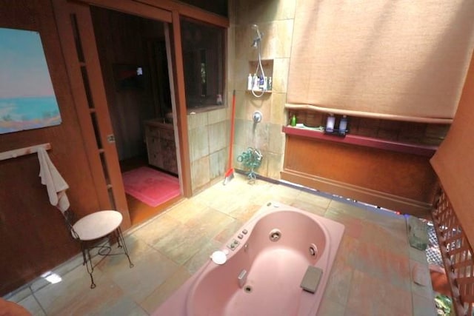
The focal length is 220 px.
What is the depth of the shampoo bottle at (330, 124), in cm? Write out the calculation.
Endpoints: (330, 114), (329, 132)
Physical size ≈ 21.4 cm
Size in the image = sqrt((330 - 329)^2 + (132 - 114)^2) = 18 px
Depth = focal length * physical size / size in the image = 220 * 21.4 / 18 = 261.6 cm
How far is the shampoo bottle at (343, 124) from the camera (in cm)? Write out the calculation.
Endpoints: (344, 115), (342, 134)
Physical size ≈ 22.5 cm
Size in the image = sqrt((344 - 342)^2 + (134 - 115)^2) = 19 px
Depth = focal length * physical size / size in the image = 220 * 22.5 / 19 = 260.5 cm
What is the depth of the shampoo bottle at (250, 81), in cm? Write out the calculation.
Endpoints: (250, 73), (249, 90)
Physical size ≈ 23.0 cm
Size in the image = sqrt((250 - 249)^2 + (90 - 73)^2) = 17 px
Depth = focal length * physical size / size in the image = 220 * 23.0 / 17 = 297.6 cm
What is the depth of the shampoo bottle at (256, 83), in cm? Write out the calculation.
Endpoints: (255, 74), (254, 90)
Physical size ≈ 21.4 cm
Size in the image = sqrt((255 - 254)^2 + (90 - 74)^2) = 16 px
Depth = focal length * physical size / size in the image = 220 * 21.4 / 16 = 294.2 cm
